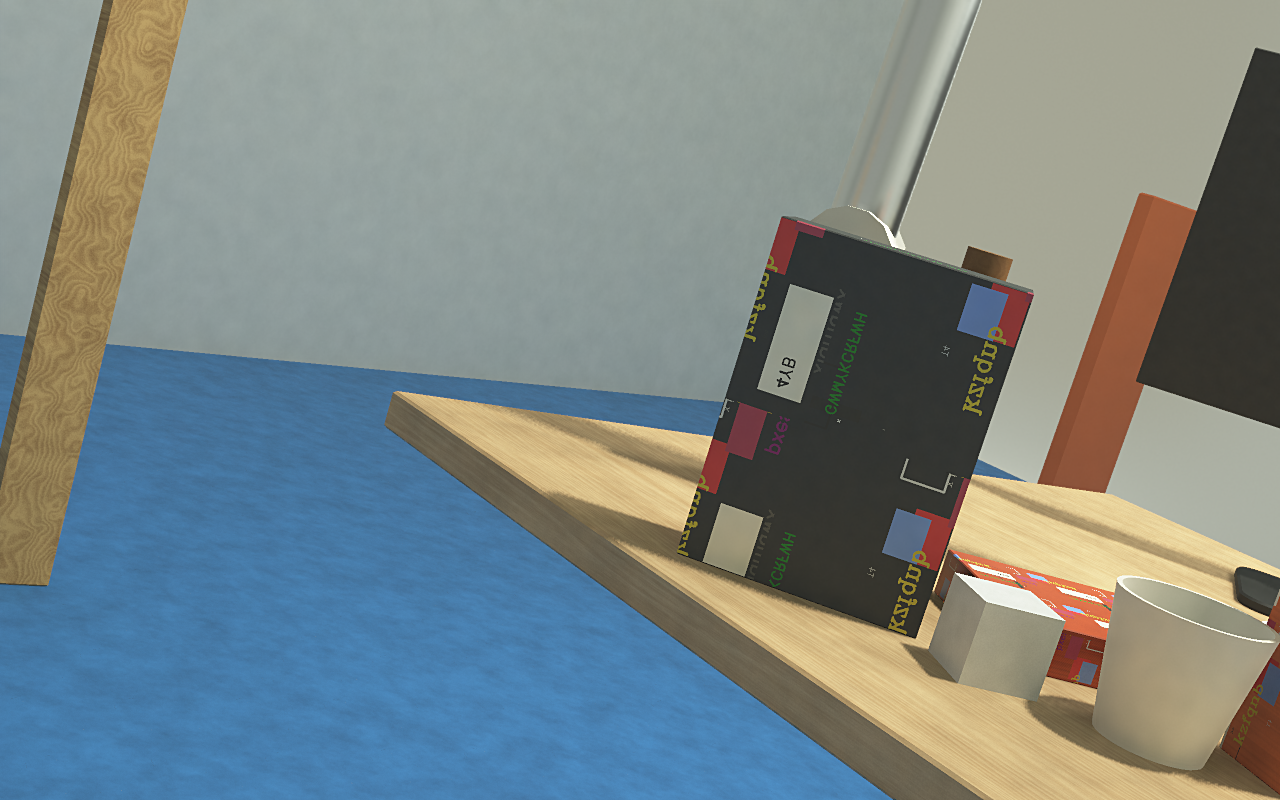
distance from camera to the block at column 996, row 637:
0.9m
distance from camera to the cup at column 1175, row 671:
0.8m
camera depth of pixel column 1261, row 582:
1.4m
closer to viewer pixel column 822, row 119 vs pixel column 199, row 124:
pixel column 199, row 124
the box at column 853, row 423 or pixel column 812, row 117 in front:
the box at column 853, row 423
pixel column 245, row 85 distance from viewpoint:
4.2m
